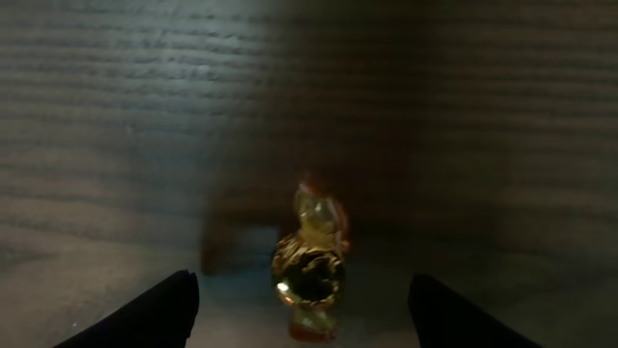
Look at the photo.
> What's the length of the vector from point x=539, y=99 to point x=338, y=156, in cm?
5.6 centimetres
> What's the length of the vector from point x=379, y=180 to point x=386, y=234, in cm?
1.8 centimetres
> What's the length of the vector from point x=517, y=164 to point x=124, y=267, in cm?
12.6 centimetres
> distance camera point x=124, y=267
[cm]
10.4 centimetres
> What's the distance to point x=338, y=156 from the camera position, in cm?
9.1 centimetres
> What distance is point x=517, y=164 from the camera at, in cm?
9.1 centimetres
